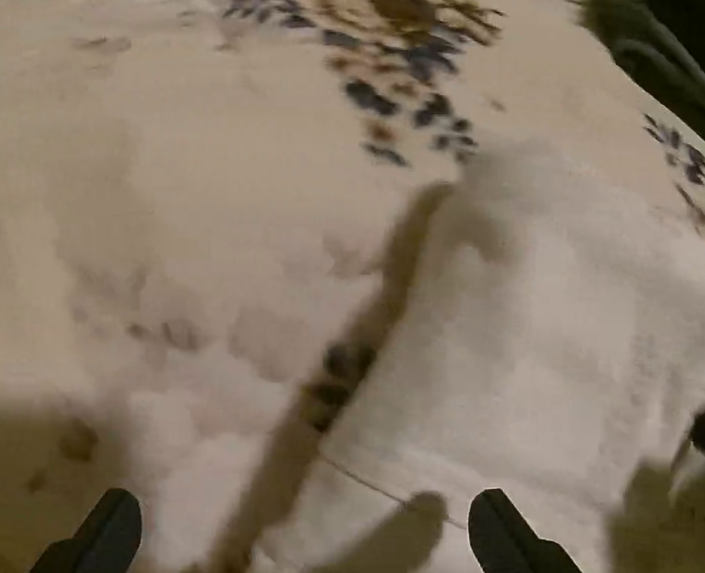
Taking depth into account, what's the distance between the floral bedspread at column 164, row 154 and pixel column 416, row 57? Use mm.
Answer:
173 mm
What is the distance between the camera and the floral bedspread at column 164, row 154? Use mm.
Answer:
221 mm
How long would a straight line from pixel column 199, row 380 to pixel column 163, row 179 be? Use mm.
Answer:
105 mm
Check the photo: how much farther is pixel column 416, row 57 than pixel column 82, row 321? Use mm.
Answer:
92 mm
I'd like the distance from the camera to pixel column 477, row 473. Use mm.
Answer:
149 mm
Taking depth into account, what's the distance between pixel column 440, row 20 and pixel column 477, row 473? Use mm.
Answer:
314 mm
